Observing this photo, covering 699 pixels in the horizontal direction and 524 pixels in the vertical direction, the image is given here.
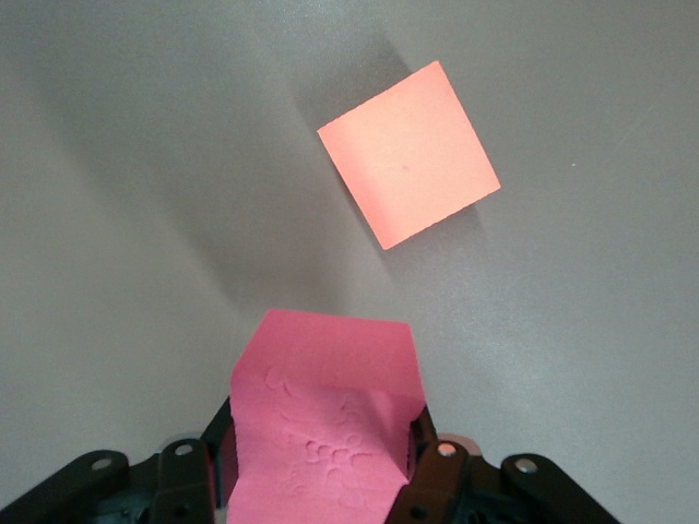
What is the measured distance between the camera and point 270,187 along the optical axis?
0.247 metres

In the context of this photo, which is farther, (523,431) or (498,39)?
(523,431)

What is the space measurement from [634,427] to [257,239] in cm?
27.7

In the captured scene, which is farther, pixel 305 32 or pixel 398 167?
pixel 305 32

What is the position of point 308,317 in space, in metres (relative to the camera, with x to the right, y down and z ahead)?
(-0.018, 0.020, 0.169)

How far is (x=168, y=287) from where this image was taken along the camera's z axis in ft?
0.863

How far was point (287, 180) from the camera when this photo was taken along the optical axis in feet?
0.807

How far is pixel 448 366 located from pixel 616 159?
6.20 inches

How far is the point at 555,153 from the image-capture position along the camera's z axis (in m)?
0.240

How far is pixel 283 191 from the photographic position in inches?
9.74

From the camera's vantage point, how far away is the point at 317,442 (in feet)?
0.434

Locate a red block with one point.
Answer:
(327,365)

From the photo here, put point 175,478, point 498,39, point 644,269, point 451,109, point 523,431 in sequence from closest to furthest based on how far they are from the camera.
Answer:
point 175,478 < point 451,109 < point 498,39 < point 644,269 < point 523,431

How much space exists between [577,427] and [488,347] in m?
0.087

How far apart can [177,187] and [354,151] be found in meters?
0.122

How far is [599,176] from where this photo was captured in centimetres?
24.3

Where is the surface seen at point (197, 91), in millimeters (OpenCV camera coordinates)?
(-87, -98, 235)

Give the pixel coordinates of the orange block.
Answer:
[409,154]

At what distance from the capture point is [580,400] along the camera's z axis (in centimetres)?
27.8
